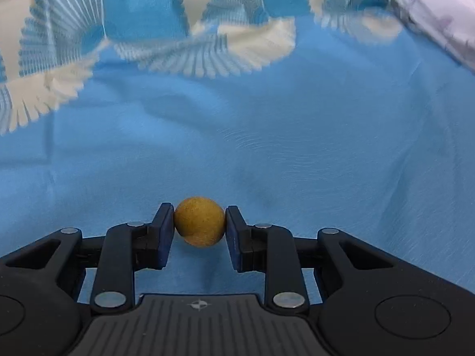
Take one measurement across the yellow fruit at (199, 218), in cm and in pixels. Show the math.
Actual size ≈ 2.3 cm
Endpoints: (197, 196), (202, 247)
Size in pixels = √((202 − 197)² + (247 − 196)²) = 51 px
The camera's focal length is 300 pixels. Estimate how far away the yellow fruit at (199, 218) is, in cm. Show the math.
Depth = focal length × actual size ÷ size in pixels = 300 × 2.3 ÷ 51 = 13.5 cm
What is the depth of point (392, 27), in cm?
45.6
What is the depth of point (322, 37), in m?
0.410
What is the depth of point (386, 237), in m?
0.150
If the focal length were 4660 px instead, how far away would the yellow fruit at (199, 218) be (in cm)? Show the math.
Depth = focal length × actual size ÷ size in pixels = 4660 × 2.3 ÷ 51 = 210.2 cm
